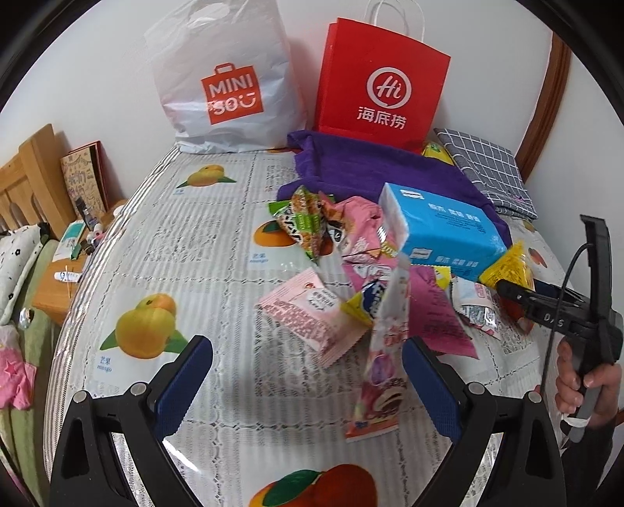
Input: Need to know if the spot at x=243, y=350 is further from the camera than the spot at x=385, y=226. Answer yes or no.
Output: No.
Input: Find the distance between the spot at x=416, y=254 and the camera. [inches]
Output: ~8 inches.
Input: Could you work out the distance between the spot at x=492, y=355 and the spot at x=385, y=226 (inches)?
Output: ~7 inches.
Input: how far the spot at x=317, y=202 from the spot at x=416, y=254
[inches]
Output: ~4 inches.
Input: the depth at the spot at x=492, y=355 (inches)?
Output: ~7 inches.
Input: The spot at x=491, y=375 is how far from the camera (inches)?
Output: ~7 inches.
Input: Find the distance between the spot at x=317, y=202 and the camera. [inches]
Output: ~8 inches.
